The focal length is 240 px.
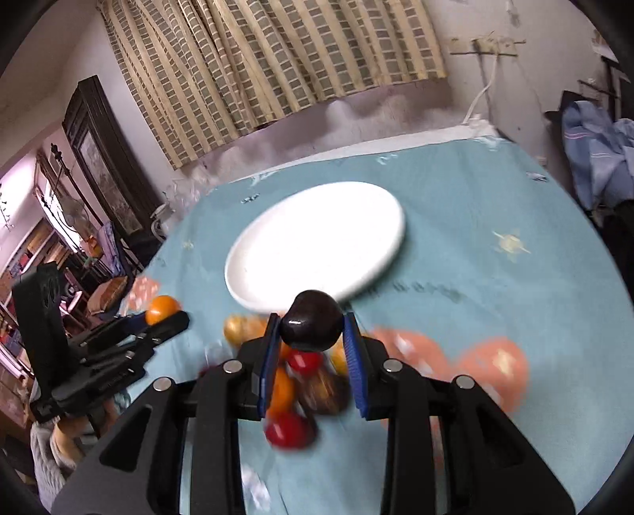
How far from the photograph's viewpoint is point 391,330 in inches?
8.58

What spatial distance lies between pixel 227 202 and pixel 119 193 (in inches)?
51.77

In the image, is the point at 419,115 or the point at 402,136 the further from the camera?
the point at 419,115

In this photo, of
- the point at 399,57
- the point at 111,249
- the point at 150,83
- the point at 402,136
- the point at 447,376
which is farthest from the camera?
the point at 111,249

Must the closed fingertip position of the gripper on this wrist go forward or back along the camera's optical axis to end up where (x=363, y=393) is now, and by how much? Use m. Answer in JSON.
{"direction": "back", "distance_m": 0.061}

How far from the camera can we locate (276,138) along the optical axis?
106.5 centimetres

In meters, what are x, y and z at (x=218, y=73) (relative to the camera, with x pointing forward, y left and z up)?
(0.728, 0.391, 0.763)

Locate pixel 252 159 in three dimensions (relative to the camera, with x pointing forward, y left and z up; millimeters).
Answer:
(1173, 322, 524)

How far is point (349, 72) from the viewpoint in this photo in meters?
0.704

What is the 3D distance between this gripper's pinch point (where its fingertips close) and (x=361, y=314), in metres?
0.125

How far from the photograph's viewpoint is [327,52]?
653mm

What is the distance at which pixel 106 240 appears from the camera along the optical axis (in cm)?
146.6

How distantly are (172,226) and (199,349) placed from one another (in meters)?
0.932

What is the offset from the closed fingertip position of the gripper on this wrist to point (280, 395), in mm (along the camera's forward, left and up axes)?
(53, 29, -80)

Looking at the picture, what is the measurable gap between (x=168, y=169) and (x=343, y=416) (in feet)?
5.419

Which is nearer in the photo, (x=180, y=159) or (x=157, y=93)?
(x=157, y=93)

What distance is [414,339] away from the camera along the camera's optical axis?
0.201 metres

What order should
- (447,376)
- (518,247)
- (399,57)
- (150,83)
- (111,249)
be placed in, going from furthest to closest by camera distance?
1. (111,249)
2. (150,83)
3. (399,57)
4. (518,247)
5. (447,376)

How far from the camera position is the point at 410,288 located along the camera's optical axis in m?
0.244

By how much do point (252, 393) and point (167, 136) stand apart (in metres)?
1.476

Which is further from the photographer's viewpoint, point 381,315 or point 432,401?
point 381,315

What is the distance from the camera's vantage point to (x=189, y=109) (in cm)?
95.1

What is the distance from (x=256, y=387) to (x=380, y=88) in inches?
42.47

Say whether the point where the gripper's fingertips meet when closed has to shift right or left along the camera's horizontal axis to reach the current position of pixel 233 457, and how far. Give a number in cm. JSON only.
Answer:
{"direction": "left", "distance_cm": 2.1}

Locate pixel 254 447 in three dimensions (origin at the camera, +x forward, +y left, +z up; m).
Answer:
(0.174, 0.056, -0.178)

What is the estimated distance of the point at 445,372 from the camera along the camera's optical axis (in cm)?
16.6

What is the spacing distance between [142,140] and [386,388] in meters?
1.786
